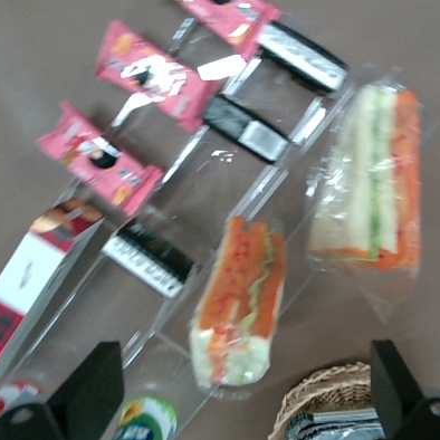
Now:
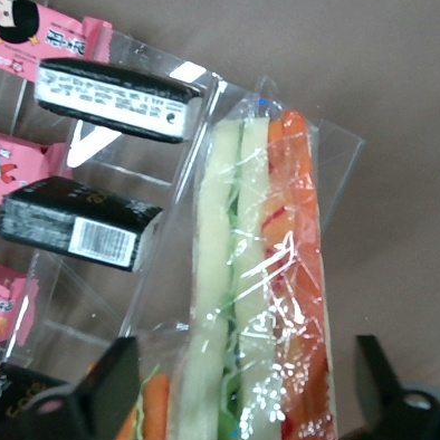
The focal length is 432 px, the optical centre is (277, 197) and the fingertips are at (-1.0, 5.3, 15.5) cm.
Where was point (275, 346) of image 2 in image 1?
[395, 198]
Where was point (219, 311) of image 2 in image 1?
[369, 171]
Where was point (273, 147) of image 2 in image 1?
[399, 106]
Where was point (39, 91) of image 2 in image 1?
[261, 38]
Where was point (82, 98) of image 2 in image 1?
[286, 50]
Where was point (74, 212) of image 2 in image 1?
[251, 117]
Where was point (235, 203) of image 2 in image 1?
[376, 127]
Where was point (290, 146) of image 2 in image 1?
[408, 108]
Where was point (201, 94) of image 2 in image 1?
[349, 68]
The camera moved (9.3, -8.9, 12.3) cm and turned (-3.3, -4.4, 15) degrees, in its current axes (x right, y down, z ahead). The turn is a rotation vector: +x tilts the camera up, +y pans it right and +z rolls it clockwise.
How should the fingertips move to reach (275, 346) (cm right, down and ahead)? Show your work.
In image 1: (395, 198)
Lens distortion: small
Without the rotation = (395, 198) rotated by (3.3, 4.4, -15) degrees = (424, 137)
Disparity in y = 137 - 346 = -209 px
Pixels from centre = 137 - 197 = -60 px
Depth = (focal length × move down - pixels from centre × move ahead) / disparity = (432 × (-8.9) - (-60) × 12.3) / (-209) = (-3844.8 - (-738)) / (-209) = -3106.8 / (-209) = 14.9 cm
Right of the camera = (x - centre x) × depth / focal length = (275 - 277) × 14.9 / 432 = -0.1 cm
Down from the camera = (y - centre y) × depth / focal length = (346 - 197) × 14.9 / 432 = 5.1 cm
From the fingertips = (right, down, depth) - fingertips = (-0.1, 5.1, 14.9) - (-1.0, 5.3, 15.5) = (0.9, -0.2, -0.6) cm
Between the fingers? yes
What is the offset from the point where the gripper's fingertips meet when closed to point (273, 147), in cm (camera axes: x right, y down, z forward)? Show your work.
In image 1: (399, 106)
Lens distortion: small
Without the rotation = (399, 106) rotated by (3.3, 4.4, -15) degrees = (405, 43)
Disparity in x = 405 - 273 = 132 px
Pixels from centre = 405 - 277 = 128 px
Depth = (focal length × move right - pixels from centre × move ahead) / disparity = (432 × 9.3 - 128 × 12.3) / 132 = (4017.6 - 1574.4) / 132 = 2443.2 / 132 = 18.5 cm
Right of the camera = (x - centre x) × depth / focal length = (273 - 277) × 18.5 / 432 = -0.2 cm
Down from the camera = (y - centre y) × depth / focal length = (147 - 197) × 18.5 / 432 = -2.1 cm
From the fingertips = (right, down, depth) - fingertips = (-0.2, -2.1, 18.5) - (-1.0, 5.3, 15.5) = (0.8, -7.4, 3.0) cm
Between the fingers? no
